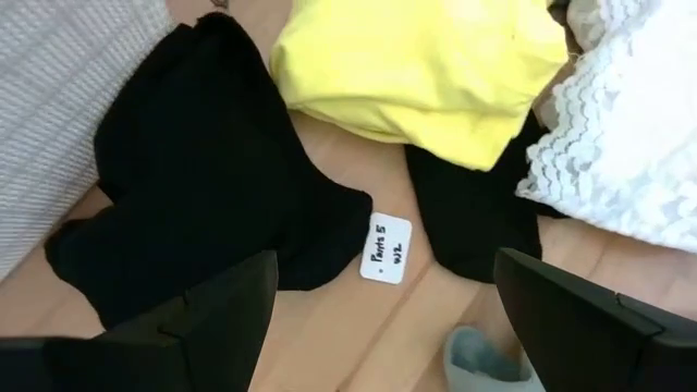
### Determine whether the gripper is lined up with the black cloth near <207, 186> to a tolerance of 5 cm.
nope

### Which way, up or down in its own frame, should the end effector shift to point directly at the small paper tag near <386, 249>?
down

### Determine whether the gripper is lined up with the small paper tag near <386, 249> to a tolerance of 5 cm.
nope

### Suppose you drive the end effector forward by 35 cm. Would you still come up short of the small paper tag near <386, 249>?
nope

